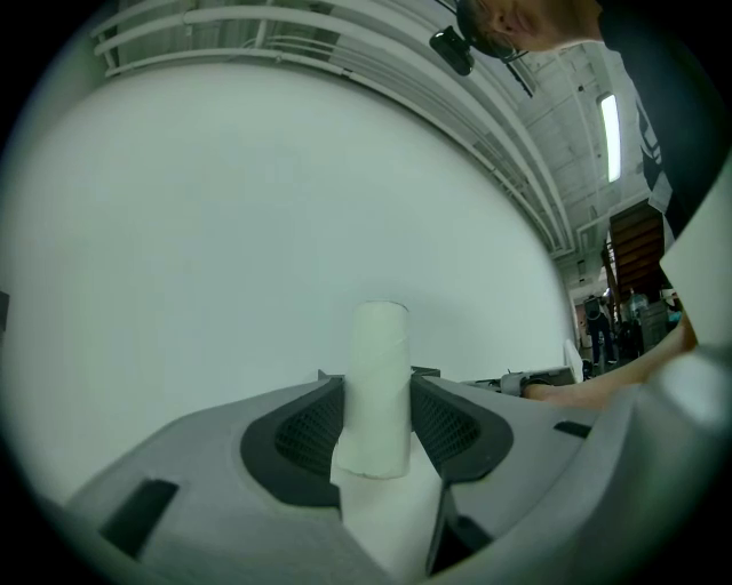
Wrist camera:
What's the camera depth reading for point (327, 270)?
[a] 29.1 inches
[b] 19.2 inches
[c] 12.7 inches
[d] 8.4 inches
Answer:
[c]
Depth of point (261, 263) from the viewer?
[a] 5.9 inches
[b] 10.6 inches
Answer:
[b]
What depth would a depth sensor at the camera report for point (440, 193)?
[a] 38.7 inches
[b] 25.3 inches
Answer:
[b]
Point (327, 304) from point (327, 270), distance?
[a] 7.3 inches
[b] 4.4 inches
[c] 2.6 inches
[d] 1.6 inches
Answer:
[c]
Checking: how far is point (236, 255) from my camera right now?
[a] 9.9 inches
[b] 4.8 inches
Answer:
[a]
